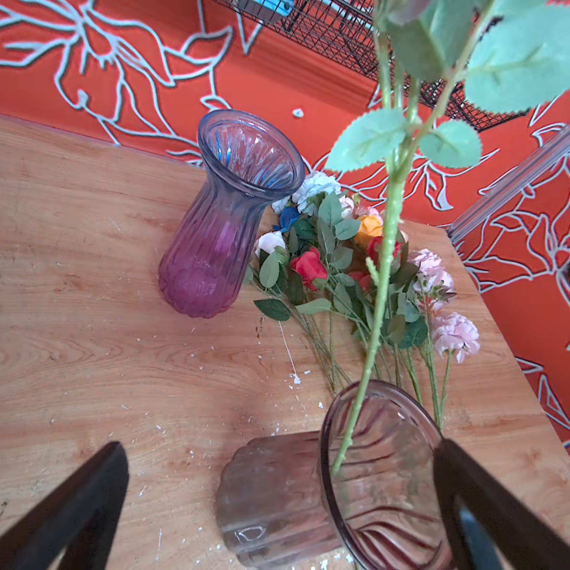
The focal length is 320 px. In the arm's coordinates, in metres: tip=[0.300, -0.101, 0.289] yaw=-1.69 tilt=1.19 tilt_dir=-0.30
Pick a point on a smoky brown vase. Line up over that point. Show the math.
Smoky brown vase: at (294, 511)
Spot straight below the gripper: (149, 523)
Offset right in the image ≈ 0.078 m
Offset up in the image ≈ 0.000 m
Image right, in the arm's axes = (cos(yaw), sin(yaw)) = (cos(-1.69), sin(-1.69)) = (-0.119, -0.993)
Image up, in the arm's axes = (-sin(yaw), cos(yaw)) = (0.993, -0.119)
Move = offset right · image right + offset up · image up = 0.078 · (-0.119, -0.993) + 0.000 · (0.993, -0.119) = (-0.009, -0.077) m
Target = tip + move = (0.300, -0.101) + (-0.009, -0.077) = (0.291, -0.178) m
Length of the move = √((-0.009)² + (-0.077)²) = 0.078 m
Lined up before the move (within 0.02 m)? 0.078 ≥ 0.02, so no
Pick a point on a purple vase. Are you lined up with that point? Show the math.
Purple vase: at (253, 161)
Spot straight below the gripper: (149, 523)
Offset right in the image ≈ 0.009 m
Offset up in the image ≈ 0.247 m
Image right, in the arm's axes = (cos(yaw), sin(yaw)) = (cos(-1.69), sin(-1.69)) = (-0.119, -0.993)
Image up, in the arm's axes = (-sin(yaw), cos(yaw)) = (0.993, -0.119)
Move = offset right · image right + offset up · image up = 0.009 · (-0.119, -0.993) + 0.247 · (0.993, -0.119) = (0.244, -0.038) m
Target = tip + move = (0.300, -0.101) + (0.244, -0.038) = (0.544, -0.139) m
Length of the move = √(0.244² + (-0.038)²) = 0.247 m
Lined up (within 0.02 m)? 0.247 ≥ 0.02, so no
